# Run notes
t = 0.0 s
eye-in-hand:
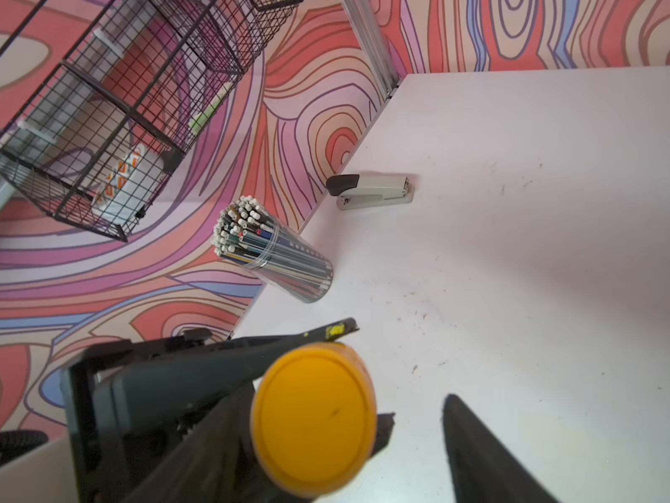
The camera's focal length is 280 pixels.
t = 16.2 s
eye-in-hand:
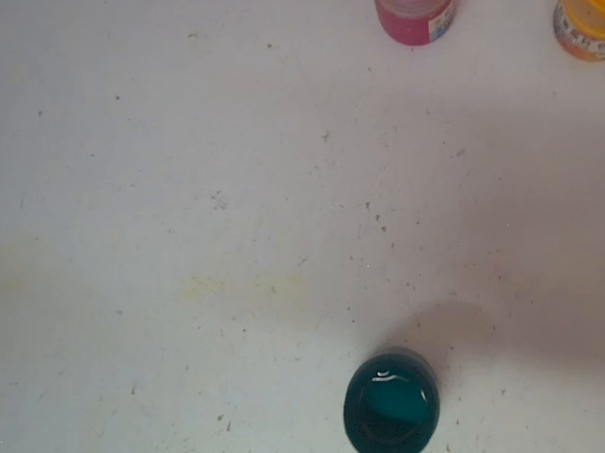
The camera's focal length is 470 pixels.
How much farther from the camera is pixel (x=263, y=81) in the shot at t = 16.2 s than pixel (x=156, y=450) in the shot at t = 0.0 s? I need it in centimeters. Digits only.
10.9
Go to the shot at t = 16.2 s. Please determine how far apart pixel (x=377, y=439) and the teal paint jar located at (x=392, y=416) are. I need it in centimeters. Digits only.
0.8
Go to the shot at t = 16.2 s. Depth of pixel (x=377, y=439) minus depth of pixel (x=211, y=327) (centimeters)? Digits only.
-5.3
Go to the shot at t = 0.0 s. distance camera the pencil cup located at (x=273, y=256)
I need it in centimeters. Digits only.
39.2
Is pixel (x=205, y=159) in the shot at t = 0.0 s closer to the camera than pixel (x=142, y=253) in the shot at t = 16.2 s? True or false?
False
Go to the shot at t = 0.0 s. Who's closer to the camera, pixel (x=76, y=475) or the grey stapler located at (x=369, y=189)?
pixel (x=76, y=475)
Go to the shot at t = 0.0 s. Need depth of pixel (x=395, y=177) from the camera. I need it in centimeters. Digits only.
45.8
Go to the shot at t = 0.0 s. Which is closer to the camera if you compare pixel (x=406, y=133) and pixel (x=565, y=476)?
pixel (x=565, y=476)
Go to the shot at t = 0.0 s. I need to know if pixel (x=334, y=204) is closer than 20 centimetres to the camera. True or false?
False
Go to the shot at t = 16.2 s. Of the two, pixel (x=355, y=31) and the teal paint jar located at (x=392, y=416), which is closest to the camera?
teal paint jar located at (x=392, y=416)
